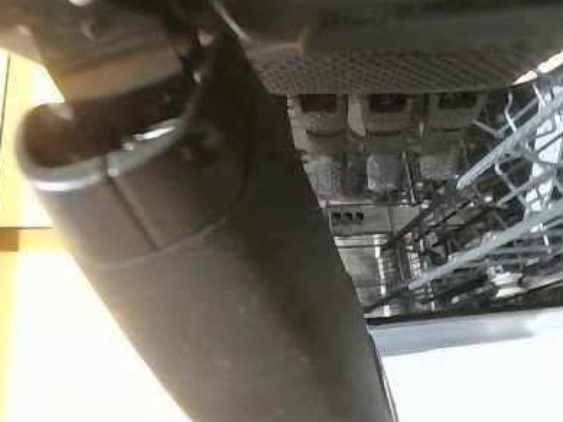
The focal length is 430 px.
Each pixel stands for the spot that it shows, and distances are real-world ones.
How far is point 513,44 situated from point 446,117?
59mm

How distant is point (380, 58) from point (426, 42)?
0.012 metres

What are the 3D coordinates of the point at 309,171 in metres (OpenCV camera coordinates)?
(0.010, -0.013, 0.152)

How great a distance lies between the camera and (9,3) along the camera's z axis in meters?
0.052

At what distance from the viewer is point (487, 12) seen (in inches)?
2.02

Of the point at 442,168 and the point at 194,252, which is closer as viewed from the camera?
the point at 194,252

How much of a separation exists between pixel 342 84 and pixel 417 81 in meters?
0.013

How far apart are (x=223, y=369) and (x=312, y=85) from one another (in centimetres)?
4.8

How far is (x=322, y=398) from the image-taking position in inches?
2.81

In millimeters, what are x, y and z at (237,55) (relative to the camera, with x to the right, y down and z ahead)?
(-5, -18, 57)

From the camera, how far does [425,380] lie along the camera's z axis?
26.2cm

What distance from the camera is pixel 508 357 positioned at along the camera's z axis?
0.289 meters

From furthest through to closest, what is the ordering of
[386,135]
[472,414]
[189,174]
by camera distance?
1. [472,414]
2. [386,135]
3. [189,174]

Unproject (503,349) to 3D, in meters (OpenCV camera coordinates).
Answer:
(0.162, 0.100, 0.291)

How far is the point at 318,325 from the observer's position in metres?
0.067

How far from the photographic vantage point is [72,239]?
0.187 ft

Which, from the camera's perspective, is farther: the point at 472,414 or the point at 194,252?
the point at 472,414

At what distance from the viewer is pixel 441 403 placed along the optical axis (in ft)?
0.844

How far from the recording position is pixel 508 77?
6.9 centimetres

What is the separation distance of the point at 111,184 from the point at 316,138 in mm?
93

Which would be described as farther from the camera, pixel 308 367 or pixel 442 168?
pixel 442 168

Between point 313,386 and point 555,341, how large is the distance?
0.328 m

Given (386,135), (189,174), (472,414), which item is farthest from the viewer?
(472,414)
